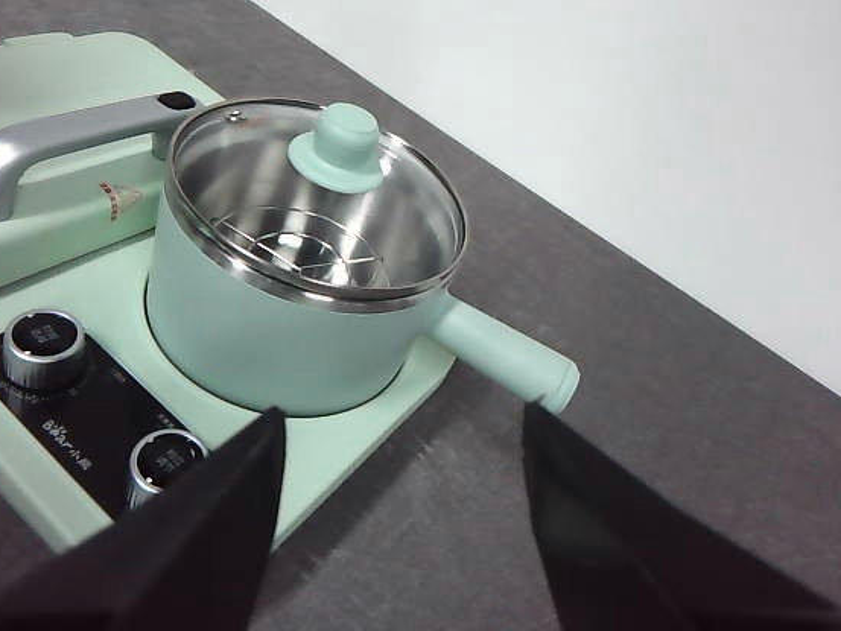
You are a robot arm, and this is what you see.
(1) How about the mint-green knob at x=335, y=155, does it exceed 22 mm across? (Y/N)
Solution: Y
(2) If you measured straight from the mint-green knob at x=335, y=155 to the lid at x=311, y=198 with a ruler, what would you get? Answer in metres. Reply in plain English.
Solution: In the real scene, the mint-green knob at x=335, y=155 and the lid at x=311, y=198 are separated by 0.071 m, point to point.
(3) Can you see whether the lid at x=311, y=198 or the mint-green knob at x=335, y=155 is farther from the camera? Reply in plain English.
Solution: From the camera's viewpoint, the farther of the lid at x=311, y=198 and the mint-green knob at x=335, y=155 is the lid.
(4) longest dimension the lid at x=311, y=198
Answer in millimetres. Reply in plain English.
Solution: Taking its longest dimension, the lid at x=311, y=198 measures about 152 mm.
